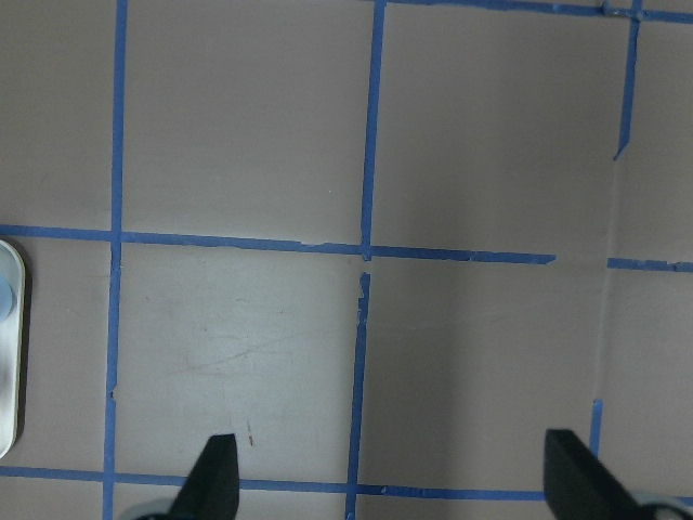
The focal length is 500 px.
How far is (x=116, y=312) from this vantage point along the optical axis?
0.49m

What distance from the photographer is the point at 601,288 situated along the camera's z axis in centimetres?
49.3

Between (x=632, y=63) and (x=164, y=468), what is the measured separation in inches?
23.76

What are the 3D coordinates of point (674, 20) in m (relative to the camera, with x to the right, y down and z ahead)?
(0.311, -0.232, 0.478)

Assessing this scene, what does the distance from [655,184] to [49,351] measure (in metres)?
0.61

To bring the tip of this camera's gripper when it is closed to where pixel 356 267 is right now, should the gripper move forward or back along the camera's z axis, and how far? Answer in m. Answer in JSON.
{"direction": "forward", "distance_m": 0.327}

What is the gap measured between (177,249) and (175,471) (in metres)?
0.22

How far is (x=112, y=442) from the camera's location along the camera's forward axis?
1.622ft

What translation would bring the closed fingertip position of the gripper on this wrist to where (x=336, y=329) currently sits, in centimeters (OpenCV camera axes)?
(-2.5, 0.9, 33.1)

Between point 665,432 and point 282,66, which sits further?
point 665,432

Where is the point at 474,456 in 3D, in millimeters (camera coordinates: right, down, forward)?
(125, 194, 502)

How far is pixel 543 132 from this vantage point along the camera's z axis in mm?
482

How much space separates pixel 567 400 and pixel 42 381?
51.7 cm

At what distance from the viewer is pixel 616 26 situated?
1.565ft

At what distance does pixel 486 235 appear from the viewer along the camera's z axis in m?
0.49

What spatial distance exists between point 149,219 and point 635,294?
0.48 meters

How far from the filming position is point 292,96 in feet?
1.56

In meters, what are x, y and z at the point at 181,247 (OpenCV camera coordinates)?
(-0.162, -0.014, 0.483)

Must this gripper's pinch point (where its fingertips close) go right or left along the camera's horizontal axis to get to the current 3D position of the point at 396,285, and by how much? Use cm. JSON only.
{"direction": "right", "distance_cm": 3.4}

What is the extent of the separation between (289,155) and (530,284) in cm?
26.5

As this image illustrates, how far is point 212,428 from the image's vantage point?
1.625 feet

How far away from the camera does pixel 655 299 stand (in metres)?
0.49

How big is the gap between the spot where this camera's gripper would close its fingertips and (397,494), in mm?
387
